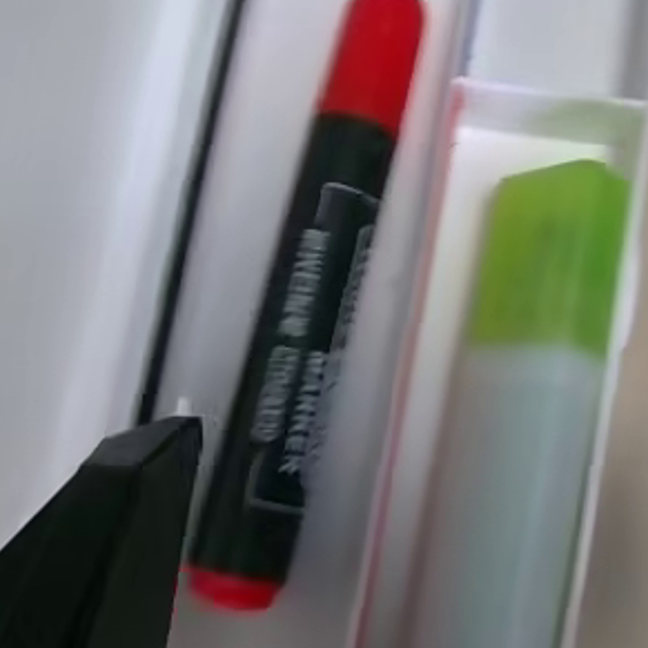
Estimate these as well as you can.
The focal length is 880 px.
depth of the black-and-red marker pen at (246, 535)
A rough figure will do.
Approx. 15 cm.
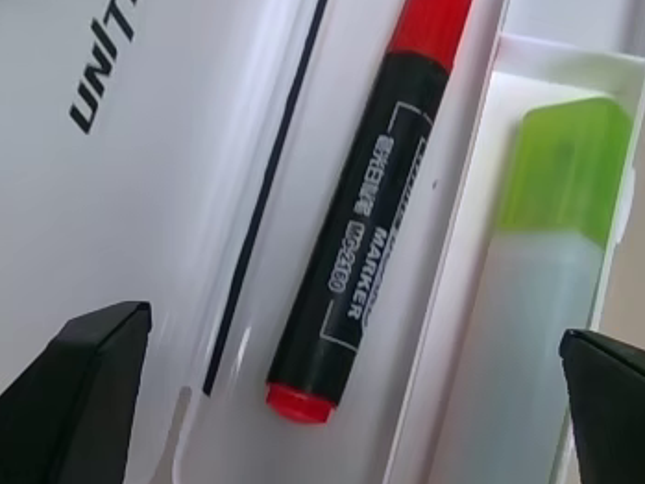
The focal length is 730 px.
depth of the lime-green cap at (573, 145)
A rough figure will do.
Approx. 17 cm.
